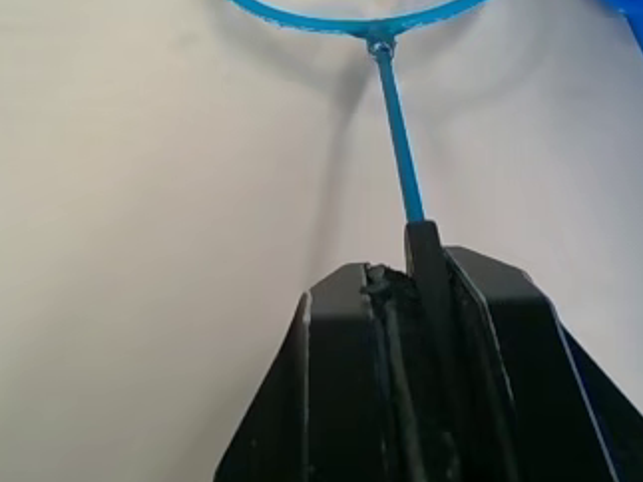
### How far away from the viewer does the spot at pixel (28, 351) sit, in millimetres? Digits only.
162

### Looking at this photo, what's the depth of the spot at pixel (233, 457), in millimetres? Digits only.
65

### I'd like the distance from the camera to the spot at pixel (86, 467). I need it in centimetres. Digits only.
15.0

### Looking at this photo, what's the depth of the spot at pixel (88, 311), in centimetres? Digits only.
16.6

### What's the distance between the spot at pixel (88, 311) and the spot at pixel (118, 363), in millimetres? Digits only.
14

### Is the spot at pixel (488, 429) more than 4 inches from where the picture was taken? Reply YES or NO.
NO

